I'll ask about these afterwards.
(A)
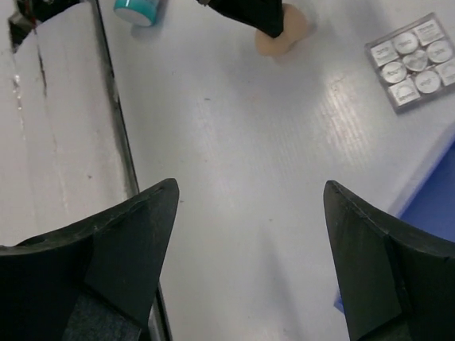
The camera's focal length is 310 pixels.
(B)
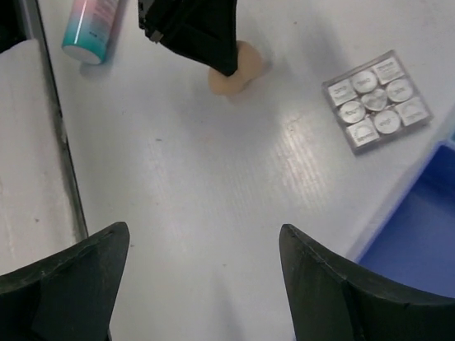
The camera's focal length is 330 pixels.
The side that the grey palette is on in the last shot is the right.
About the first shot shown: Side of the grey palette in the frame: right.
